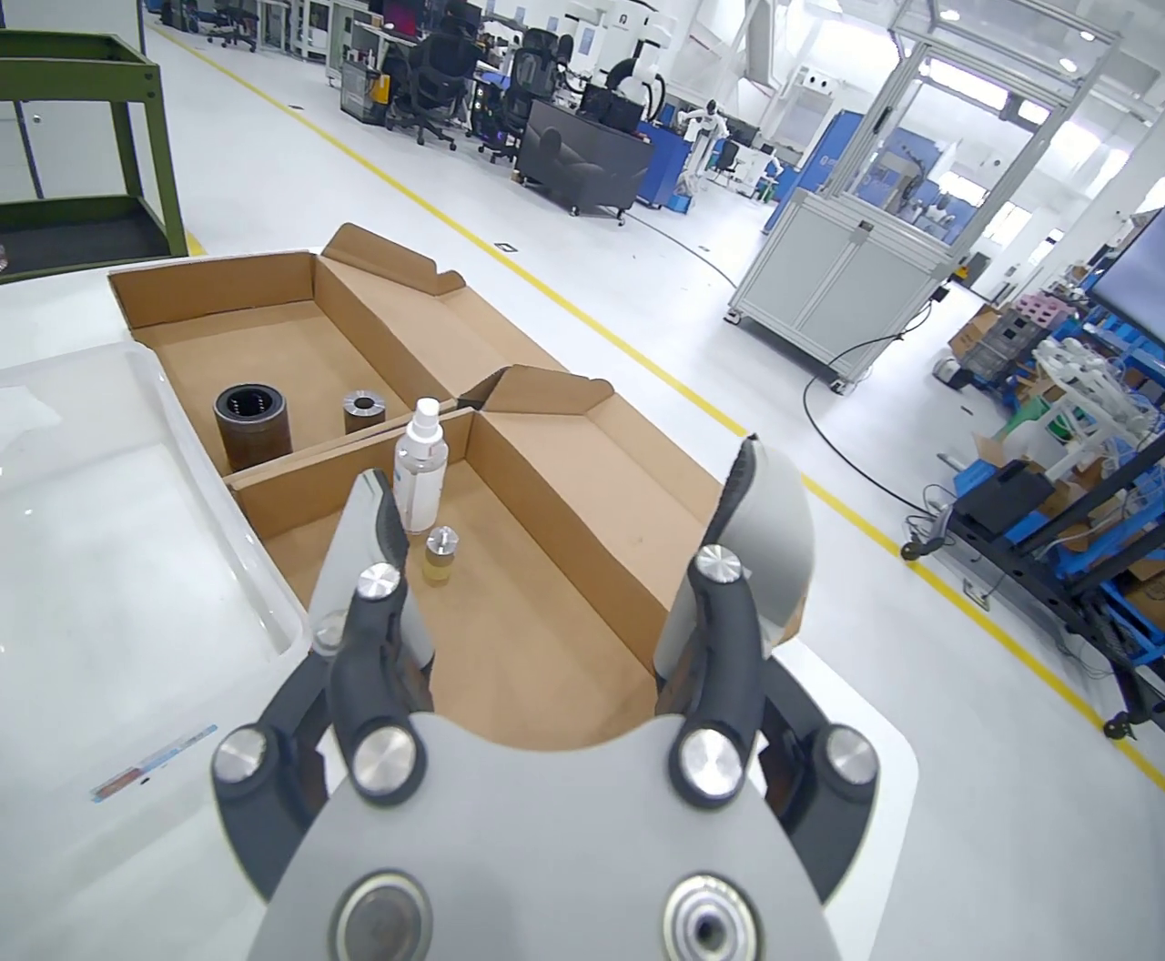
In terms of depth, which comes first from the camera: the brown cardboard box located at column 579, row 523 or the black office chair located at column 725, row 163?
The brown cardboard box
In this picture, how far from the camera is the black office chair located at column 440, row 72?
3235 millimetres
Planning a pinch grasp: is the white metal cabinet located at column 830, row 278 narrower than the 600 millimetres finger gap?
No
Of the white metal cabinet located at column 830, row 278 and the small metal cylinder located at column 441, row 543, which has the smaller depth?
The small metal cylinder
